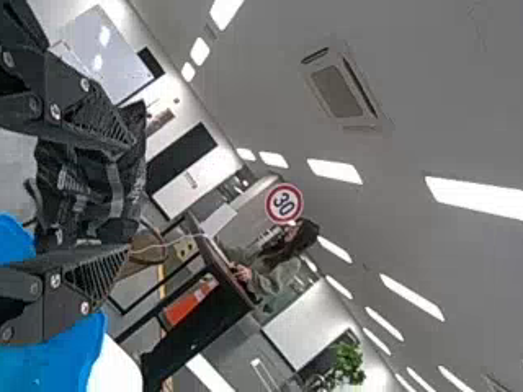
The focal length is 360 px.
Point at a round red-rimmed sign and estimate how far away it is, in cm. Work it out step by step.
Location: (285, 196)
Edges: (284, 185), (284, 222)
Size in pixels = 222 - 185 = 37 px
Actual size ≈ 43.4 cm
Distance = focal length * actual size / size in pixels = 360 * 43.4 / 37 = 422.3 cm
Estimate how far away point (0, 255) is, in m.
0.514
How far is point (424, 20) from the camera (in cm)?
210.7
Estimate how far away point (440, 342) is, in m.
5.305
